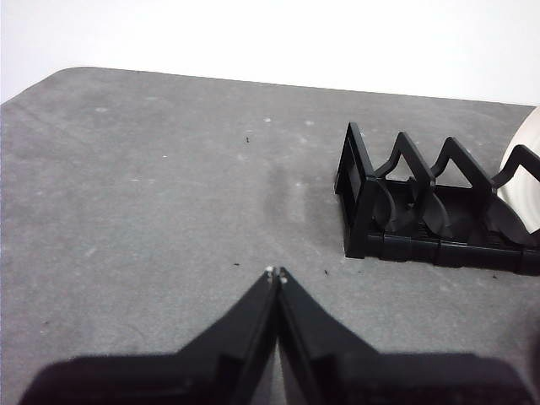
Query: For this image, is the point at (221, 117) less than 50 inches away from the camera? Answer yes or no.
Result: Yes
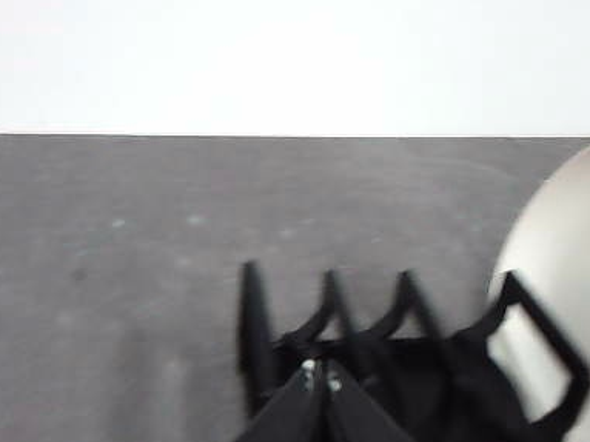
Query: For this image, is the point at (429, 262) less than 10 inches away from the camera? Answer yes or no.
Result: No
